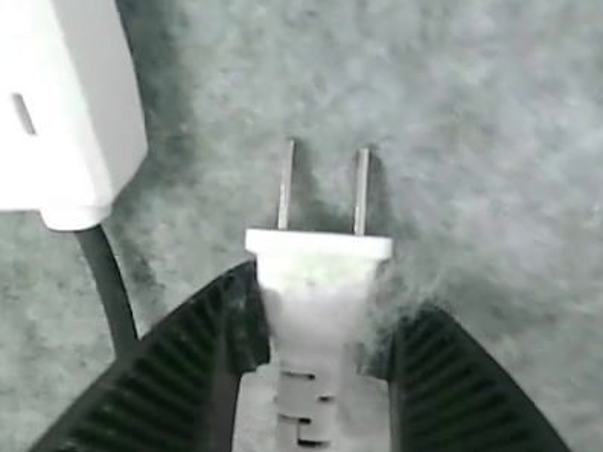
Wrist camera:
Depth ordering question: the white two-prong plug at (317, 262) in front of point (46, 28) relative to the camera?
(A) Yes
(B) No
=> (B)
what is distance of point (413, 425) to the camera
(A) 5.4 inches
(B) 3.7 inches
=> (B)
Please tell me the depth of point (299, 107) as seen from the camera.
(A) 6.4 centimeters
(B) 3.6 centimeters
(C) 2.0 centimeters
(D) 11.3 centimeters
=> (D)
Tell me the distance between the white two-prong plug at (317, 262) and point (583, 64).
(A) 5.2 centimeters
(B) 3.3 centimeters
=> (A)
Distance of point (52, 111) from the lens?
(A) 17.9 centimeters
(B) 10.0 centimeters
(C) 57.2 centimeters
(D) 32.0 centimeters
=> (B)
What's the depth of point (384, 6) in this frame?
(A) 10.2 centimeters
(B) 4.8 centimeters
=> (A)
